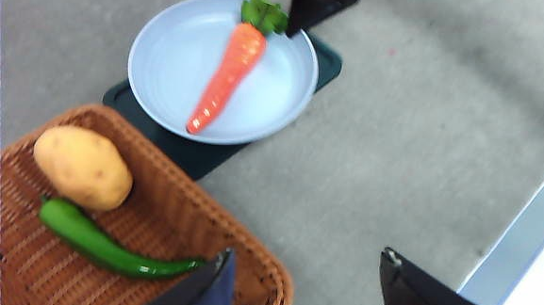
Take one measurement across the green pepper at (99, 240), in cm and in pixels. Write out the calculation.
Actual span ≈ 14.0 cm
Opposite edges: (38, 214), (179, 274)
Apparent span = √((179 - 38)² + (274 - 214)²) = 153 px
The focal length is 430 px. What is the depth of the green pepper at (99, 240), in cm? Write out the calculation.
Depth = focal length × actual span / apparent span = 430 × 14.0 / 153 = 39.3 cm
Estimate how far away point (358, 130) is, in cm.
51.7
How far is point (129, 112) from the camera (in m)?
0.503
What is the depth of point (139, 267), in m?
0.376
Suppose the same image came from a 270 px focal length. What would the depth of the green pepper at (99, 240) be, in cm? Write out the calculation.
Depth = focal length × actual span / apparent span = 270 × 14.0 / 153 = 24.7 cm
